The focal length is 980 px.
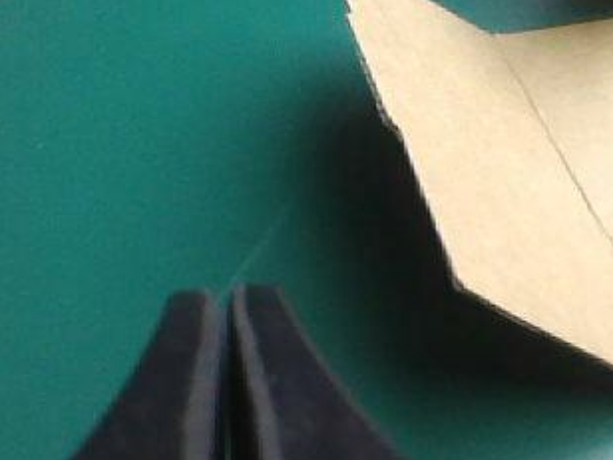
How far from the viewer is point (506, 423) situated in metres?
0.31

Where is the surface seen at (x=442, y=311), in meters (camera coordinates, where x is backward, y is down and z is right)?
(-0.336, 0.026, 0.044)

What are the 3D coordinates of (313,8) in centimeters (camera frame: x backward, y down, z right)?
(-45.3, -10.3, 0.4)

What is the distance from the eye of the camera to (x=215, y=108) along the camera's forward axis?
40.9 cm

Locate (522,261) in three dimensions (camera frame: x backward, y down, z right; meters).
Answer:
(-0.299, 0.009, 0.062)

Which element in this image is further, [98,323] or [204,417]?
[98,323]

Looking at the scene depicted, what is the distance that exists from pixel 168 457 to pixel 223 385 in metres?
0.02

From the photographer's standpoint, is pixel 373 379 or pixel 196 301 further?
pixel 373 379

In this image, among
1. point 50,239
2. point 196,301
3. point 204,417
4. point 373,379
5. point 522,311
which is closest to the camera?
point 204,417

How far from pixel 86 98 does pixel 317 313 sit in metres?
0.15

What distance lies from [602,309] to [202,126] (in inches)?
6.68

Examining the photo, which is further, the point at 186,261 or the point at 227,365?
the point at 186,261

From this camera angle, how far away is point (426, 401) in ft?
1.03

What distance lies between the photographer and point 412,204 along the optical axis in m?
0.37

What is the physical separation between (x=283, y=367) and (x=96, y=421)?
0.23 m

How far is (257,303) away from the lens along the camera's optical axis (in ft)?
0.37

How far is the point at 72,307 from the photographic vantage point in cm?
34.3

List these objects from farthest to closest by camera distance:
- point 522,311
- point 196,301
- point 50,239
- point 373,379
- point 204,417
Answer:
1. point 50,239
2. point 373,379
3. point 522,311
4. point 196,301
5. point 204,417

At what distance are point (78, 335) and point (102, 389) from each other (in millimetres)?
24

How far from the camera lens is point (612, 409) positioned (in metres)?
0.31

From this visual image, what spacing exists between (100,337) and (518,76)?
200 millimetres

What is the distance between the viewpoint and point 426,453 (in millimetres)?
303

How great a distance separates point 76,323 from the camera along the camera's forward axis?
1.109 feet
